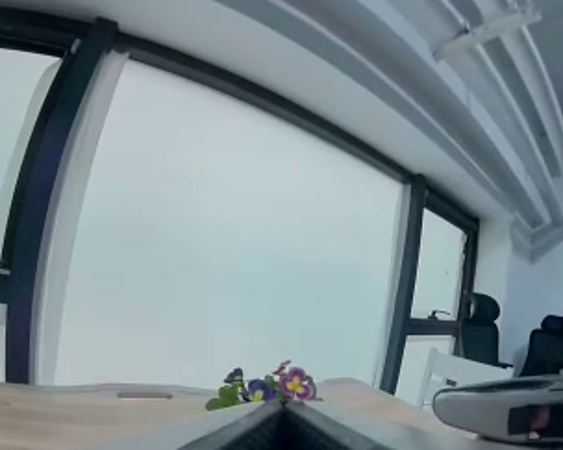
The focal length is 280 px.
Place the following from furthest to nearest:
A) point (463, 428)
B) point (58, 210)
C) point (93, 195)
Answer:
point (93, 195) > point (58, 210) > point (463, 428)

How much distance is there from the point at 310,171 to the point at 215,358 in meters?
0.89

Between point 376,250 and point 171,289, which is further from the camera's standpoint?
point 376,250

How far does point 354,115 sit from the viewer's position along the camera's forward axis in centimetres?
117.2

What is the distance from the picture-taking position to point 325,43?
0.92 m

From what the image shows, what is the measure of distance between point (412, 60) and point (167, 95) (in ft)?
3.24

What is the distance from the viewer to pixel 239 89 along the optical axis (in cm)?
105.0

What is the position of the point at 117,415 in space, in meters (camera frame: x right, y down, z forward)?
(-0.302, 0.340, 0.389)

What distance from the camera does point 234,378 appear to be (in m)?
0.38

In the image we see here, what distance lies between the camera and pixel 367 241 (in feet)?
4.65

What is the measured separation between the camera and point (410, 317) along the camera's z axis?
1.44m

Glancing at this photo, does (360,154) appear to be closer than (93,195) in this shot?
No

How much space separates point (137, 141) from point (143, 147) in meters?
0.03

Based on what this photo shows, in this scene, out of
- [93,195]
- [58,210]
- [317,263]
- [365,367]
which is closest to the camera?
[58,210]

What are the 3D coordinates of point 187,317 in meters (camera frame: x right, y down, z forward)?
(-0.333, 0.323, 0.919)

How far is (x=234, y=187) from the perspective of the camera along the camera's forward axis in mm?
1061

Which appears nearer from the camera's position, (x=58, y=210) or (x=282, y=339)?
(x=58, y=210)

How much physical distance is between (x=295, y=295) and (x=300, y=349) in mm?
250

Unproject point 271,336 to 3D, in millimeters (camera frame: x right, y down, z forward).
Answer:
(-41, 455, 1080)

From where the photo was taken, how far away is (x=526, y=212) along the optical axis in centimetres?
208.8

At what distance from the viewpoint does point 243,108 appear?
3.653 ft

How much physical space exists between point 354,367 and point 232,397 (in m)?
1.19

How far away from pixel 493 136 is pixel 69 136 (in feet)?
6.38
